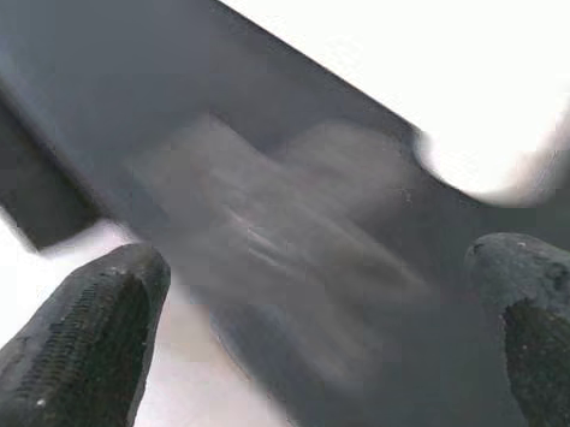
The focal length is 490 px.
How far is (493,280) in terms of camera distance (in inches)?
3.37

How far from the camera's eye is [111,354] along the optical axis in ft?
0.247

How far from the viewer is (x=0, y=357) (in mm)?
65

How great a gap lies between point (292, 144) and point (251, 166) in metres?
0.025

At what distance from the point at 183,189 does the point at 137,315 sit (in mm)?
167

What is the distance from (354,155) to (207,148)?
3.02 inches

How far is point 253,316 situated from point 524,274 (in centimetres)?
13.5

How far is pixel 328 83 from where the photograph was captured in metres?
0.279

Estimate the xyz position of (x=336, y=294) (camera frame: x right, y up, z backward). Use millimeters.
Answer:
(21, -33, -200)

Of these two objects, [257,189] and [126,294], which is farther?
[257,189]

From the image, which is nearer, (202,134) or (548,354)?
(548,354)

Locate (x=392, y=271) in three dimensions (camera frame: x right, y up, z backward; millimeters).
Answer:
(45, -24, -205)

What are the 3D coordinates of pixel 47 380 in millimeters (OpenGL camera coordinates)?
(-30, -21, -63)

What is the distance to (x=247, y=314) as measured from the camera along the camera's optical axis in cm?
19.8

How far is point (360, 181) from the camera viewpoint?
0.778 feet

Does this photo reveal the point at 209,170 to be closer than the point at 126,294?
No

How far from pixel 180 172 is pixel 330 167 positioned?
0.248 ft

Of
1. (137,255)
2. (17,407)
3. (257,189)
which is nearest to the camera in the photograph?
(17,407)

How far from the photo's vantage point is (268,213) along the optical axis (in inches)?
9.03

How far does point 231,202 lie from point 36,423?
0.179 metres

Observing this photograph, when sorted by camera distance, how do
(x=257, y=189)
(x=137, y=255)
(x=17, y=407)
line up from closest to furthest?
1. (x=17, y=407)
2. (x=137, y=255)
3. (x=257, y=189)

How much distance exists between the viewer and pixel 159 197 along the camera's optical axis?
0.797 ft

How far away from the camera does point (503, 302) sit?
81 mm
